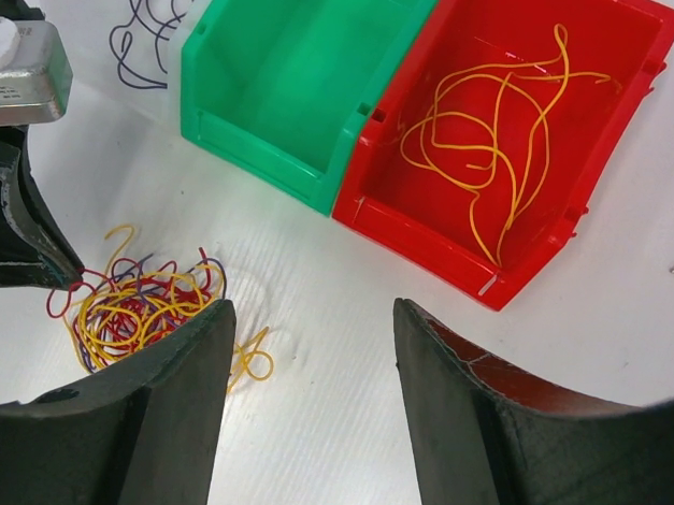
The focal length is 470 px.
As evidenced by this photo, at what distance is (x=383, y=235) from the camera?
0.956 feet

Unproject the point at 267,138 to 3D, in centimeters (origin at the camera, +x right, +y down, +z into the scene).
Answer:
(-5.2, -8.5, 34.2)

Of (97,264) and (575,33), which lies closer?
(575,33)

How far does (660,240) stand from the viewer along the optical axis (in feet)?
1.01

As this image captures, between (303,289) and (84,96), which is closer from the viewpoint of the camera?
(303,289)

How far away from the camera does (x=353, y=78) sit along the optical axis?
34.2 centimetres

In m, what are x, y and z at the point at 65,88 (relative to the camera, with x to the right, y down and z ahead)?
(-0.113, -0.068, 0.186)

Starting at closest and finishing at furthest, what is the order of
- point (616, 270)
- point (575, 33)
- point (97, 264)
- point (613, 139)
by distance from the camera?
point (613, 139), point (575, 33), point (616, 270), point (97, 264)

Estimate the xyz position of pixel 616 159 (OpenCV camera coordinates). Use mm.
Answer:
(187, -62, 319)

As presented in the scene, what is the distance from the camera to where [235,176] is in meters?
0.34

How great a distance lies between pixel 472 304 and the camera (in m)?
0.32

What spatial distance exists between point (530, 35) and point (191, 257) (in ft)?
0.90

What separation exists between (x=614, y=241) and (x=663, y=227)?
3.2 cm

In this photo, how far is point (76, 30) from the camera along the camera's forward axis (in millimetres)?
372

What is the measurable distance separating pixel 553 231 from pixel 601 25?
127mm

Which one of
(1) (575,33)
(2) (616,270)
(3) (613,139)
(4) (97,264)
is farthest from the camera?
(4) (97,264)

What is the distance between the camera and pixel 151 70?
14.04 inches

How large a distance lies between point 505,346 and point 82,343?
290 millimetres

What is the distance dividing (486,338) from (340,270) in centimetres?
10.8

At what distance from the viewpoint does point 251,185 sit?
341 mm

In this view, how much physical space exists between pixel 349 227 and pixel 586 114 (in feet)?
0.54

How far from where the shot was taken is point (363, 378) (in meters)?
0.32

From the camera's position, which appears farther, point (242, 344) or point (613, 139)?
point (242, 344)
